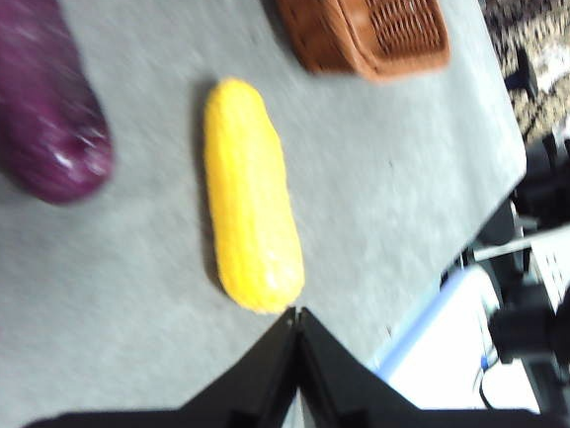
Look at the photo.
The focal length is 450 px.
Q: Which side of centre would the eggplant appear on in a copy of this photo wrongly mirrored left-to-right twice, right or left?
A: left
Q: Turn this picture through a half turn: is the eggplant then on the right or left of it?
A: right
